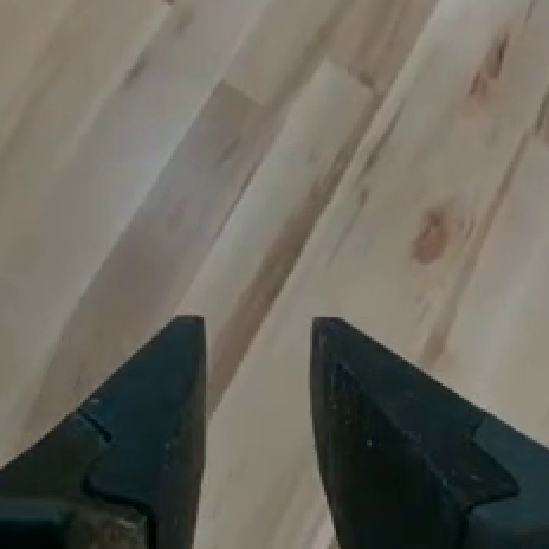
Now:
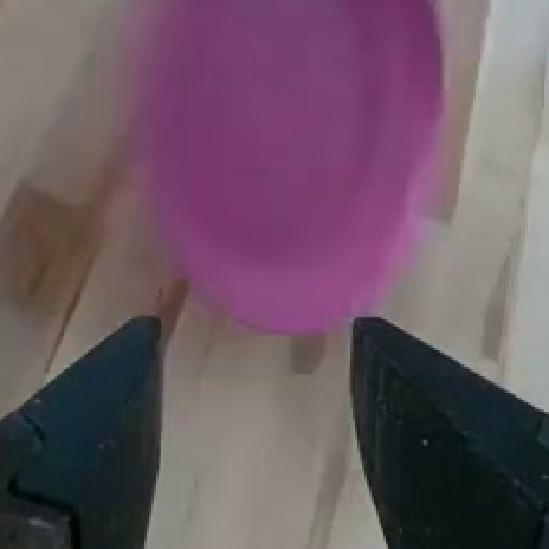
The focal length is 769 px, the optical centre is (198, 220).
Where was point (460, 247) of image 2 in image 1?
out of view
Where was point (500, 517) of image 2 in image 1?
on the gripper
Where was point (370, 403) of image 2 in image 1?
on the gripper
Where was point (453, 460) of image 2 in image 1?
on the gripper
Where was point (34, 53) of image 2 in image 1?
out of view
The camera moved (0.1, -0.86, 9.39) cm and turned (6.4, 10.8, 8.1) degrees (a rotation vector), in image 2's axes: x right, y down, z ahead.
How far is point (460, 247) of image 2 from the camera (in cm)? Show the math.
In image 1: out of view, so can't triangulate
Depth ≈ 42.7 cm
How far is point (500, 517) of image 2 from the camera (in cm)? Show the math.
In image 1: it moves with the camera, so can't triangulate
Depth ≈ 6.6 cm
